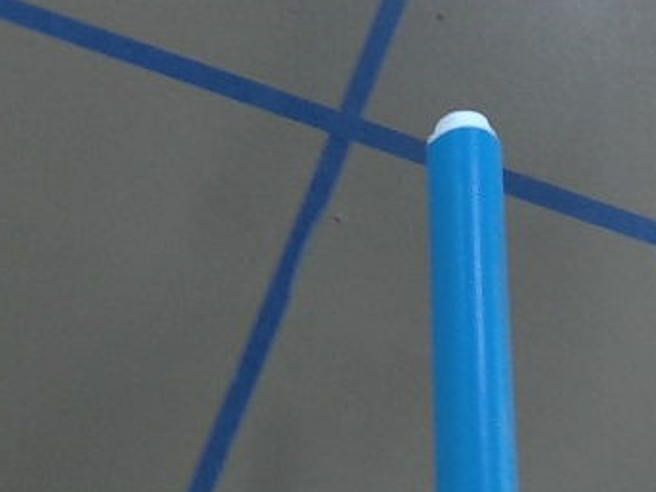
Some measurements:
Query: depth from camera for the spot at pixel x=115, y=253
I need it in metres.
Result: 0.351 m
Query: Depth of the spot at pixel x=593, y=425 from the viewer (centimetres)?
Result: 35.3 cm
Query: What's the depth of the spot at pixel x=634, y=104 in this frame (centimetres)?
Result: 35.0 cm
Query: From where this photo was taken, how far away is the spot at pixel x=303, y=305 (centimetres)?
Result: 35.3 cm
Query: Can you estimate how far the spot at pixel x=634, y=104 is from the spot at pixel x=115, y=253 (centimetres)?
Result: 21.3 cm
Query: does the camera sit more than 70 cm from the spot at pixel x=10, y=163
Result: no
